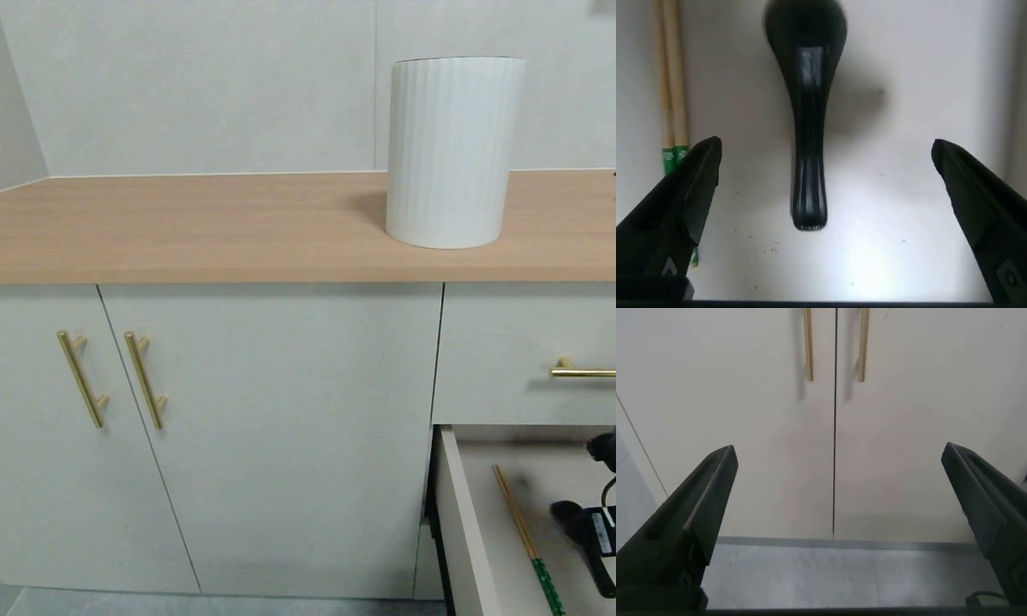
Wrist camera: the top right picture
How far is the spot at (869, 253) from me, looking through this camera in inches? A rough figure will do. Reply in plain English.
8 inches from the camera.

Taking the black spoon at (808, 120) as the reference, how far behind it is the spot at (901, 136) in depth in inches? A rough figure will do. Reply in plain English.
I'd say 1 inch.

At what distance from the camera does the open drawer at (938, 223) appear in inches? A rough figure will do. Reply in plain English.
Its depth is about 8 inches.

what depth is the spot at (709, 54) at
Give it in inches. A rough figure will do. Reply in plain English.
7 inches.

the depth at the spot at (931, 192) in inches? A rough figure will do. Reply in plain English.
About 8 inches from the camera.

